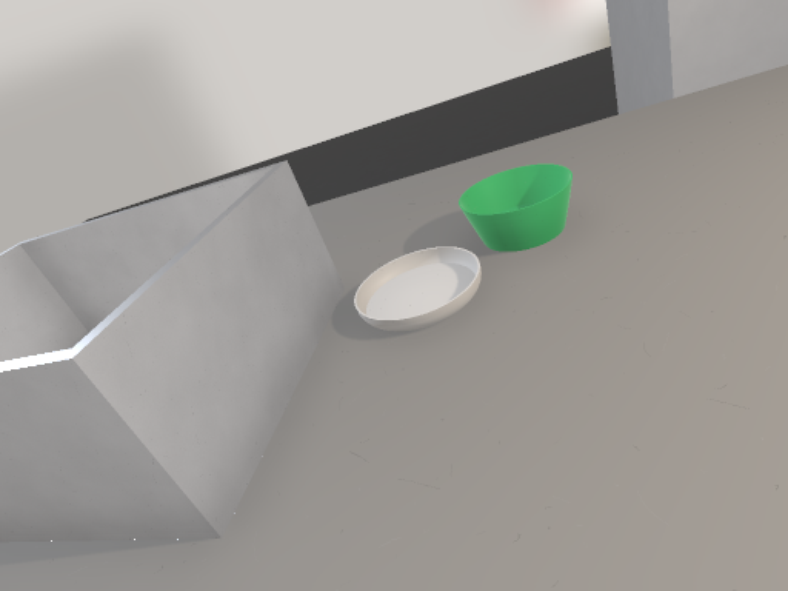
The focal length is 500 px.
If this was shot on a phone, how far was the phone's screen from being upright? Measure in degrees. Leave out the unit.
29
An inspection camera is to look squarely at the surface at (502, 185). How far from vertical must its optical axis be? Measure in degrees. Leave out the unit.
75
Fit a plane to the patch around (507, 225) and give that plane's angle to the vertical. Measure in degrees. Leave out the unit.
16
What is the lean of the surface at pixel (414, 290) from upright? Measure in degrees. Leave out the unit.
90
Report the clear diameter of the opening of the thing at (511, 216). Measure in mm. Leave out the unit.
91
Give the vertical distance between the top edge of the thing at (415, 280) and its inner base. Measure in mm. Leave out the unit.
13
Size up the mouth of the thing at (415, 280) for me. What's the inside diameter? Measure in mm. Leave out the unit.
99
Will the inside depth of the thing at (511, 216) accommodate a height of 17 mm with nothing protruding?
Yes.
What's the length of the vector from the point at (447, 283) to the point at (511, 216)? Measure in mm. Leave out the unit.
71
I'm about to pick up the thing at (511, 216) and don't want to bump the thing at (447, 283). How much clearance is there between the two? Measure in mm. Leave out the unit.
21
